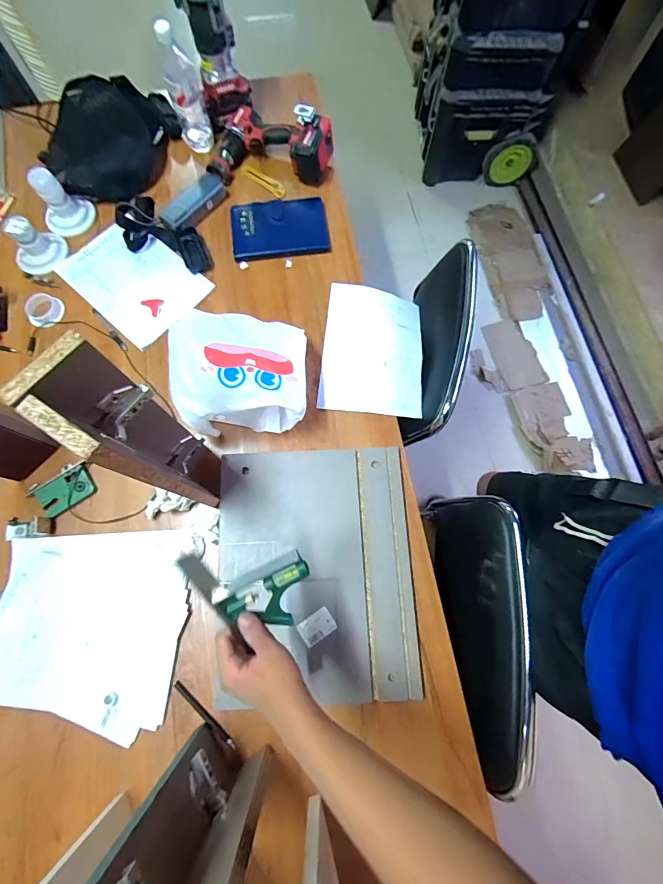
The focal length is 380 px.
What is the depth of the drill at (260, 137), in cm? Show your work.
Endpoints: (212, 155), (333, 156)
True size ≈ 28.1 cm
Size in pixels = √((333 - 212)² + (156 - 155)²) = 121 px
Distance from the camera = focal length × true size / size in pixels = 380 × 28.1 / 121 = 88.2 cm
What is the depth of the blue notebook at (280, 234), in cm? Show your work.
Endpoints: (231, 234), (327, 223)
True size ≈ 21.6 cm
Size in pixels = √((327 - 231)² + (234 - 223)²) = 97 px
Distance from the camera = focal length × true size / size in pixels = 380 × 21.6 / 97 = 84.6 cm
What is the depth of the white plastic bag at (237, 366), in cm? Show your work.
Endpoints: (168, 373), (306, 373)
True size ≈ 25.1 cm
Size in pixels = 306 - 168 = 138 px
Distance from the camera = focal length × true size / size in pixels = 380 × 25.1 / 138 = 69.1 cm
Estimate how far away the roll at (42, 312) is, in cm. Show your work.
Endpoints: (23, 309), (65, 309)
True size ≈ 8.8 cm
Size in pixels = 65 - 23 = 42 px
Distance from the camera = focal length × true size / size in pixels = 380 × 8.8 / 42 = 79.6 cm
